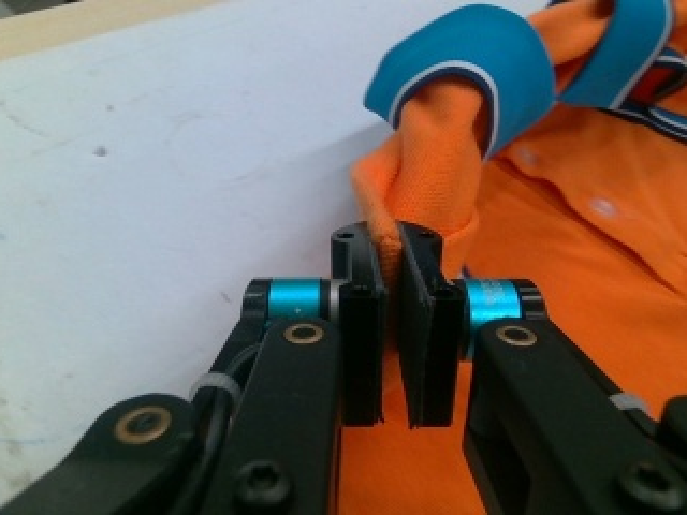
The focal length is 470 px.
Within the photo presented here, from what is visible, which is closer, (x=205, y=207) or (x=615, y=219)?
(x=205, y=207)

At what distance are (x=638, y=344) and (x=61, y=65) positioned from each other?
12.45 inches

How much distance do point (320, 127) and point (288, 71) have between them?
0.053 m

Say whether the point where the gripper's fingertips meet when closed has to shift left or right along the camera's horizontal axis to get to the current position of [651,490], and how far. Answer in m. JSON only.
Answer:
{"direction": "right", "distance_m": 0.021}

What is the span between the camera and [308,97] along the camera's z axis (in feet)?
0.875

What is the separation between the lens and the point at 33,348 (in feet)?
0.521

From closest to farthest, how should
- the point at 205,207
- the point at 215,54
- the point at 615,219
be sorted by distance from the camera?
1. the point at 205,207
2. the point at 615,219
3. the point at 215,54

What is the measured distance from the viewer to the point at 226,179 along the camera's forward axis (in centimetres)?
21.9

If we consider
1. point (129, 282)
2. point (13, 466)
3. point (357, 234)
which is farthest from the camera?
point (129, 282)

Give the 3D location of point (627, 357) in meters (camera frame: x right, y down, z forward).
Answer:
(0.117, 0.041, 0.192)

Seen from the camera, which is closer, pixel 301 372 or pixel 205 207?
pixel 301 372

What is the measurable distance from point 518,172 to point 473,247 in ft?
0.197

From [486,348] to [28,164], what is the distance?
0.219 m

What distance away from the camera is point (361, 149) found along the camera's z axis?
248mm

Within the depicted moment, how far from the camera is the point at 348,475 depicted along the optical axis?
5.93 inches

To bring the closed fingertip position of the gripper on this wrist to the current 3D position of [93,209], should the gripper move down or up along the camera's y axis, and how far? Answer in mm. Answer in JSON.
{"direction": "up", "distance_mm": 27}

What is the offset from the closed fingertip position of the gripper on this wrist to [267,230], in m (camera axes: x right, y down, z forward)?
(-0.043, -0.018, 0.093)

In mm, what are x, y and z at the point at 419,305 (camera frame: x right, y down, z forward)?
(14, 9, 85)

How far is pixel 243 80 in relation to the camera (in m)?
0.267

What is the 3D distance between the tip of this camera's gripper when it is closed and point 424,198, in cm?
3.8

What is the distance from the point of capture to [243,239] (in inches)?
7.89

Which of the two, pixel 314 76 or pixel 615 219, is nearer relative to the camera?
pixel 615 219

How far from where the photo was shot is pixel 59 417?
5.80 inches

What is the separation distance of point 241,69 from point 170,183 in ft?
0.325

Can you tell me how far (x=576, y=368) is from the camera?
0.065 metres

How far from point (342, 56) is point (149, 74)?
0.388 ft

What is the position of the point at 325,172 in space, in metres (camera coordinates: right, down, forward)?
(-0.009, -0.042, 0.232)
